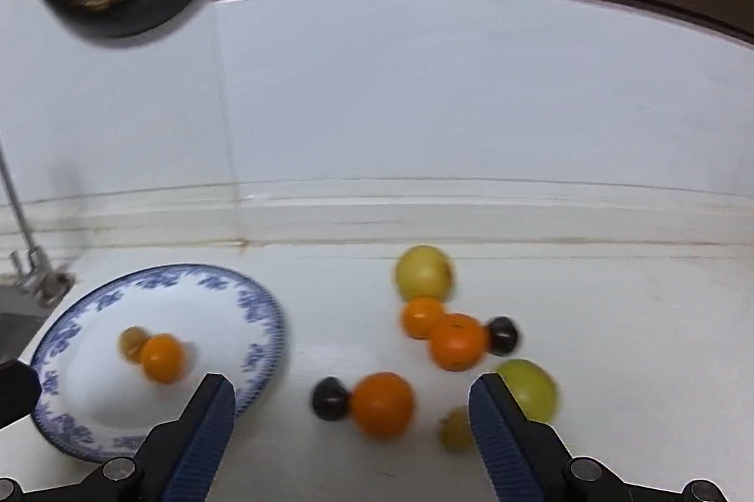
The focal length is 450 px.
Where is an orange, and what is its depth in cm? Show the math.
Pixel: (383, 403)
Endpoints: (349, 405), (414, 405)
Apparent size = 414 − 349 = 65 px
True size ≈ 3.7 cm
Depth = focal length × true size / apparent size = 450 × 3.7 / 65 = 25.6 cm
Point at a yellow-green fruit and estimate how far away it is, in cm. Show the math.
Pixel: (423, 270)
Endpoints: (395, 273), (452, 273)
Apparent size = 452 − 395 = 57 px
True size ≈ 4.4 cm
Depth = focal length × true size / apparent size = 450 × 4.4 / 57 = 34.7 cm
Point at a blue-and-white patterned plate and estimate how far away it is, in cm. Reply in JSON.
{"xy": [99, 407], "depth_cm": 27.1}
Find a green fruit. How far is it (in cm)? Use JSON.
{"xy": [535, 390], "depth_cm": 22.6}
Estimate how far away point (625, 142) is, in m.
0.378
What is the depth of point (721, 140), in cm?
35.8
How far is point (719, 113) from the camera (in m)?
0.341
